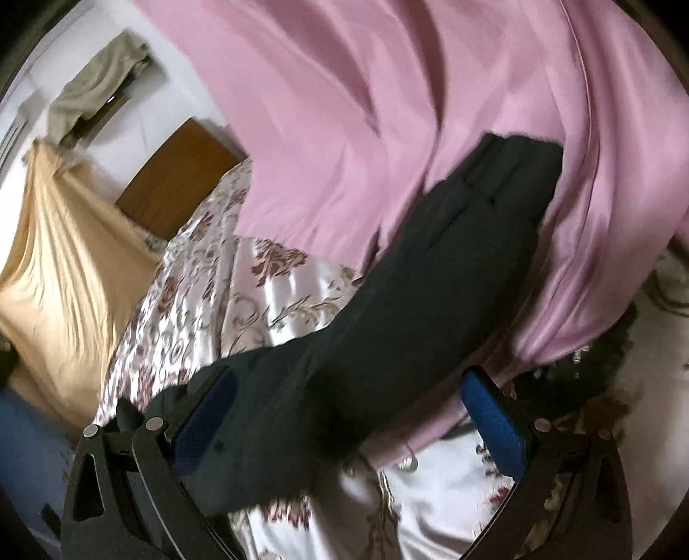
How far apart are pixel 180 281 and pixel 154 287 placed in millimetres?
556

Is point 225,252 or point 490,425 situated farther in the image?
point 225,252

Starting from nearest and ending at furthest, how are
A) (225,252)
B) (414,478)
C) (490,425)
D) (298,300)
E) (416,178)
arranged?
(490,425) → (414,478) → (416,178) → (298,300) → (225,252)

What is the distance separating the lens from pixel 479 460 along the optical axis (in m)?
0.116

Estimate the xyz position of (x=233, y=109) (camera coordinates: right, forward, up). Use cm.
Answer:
(-24.8, 45.2, 40.5)

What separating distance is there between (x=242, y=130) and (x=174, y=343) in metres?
0.505

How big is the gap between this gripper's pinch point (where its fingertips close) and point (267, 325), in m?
0.199

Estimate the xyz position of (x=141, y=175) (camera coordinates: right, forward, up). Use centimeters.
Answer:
(-118.4, 110.4, 67.5)

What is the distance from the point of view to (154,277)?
3.866 feet

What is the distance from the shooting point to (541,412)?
10.9cm

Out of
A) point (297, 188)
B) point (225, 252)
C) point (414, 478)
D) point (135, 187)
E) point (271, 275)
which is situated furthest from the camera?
point (135, 187)

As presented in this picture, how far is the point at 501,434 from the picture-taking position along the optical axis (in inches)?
2.57

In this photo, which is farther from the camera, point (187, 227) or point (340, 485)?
point (187, 227)

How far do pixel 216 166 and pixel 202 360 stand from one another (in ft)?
4.537

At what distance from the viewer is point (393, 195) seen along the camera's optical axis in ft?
0.895

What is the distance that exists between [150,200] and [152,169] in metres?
0.186

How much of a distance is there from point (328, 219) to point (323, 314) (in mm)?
146

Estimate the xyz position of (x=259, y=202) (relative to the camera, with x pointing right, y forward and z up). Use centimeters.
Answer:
(-17.6, 50.9, 18.5)

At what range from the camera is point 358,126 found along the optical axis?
32.0 cm

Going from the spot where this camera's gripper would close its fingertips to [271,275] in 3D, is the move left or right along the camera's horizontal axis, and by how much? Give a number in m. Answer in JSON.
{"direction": "left", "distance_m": 0.104}

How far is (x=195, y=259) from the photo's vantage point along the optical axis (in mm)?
722

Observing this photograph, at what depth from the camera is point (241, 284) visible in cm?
38.8

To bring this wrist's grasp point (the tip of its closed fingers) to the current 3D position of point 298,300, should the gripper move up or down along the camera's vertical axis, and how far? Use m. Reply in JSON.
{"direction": "up", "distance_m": 0.027}

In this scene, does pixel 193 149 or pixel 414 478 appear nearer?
pixel 414 478

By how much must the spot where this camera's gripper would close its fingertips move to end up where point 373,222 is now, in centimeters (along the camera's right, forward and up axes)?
(3.1, 15.7, 11.3)

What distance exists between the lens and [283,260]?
36.9 centimetres

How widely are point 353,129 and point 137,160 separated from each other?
5.111 ft
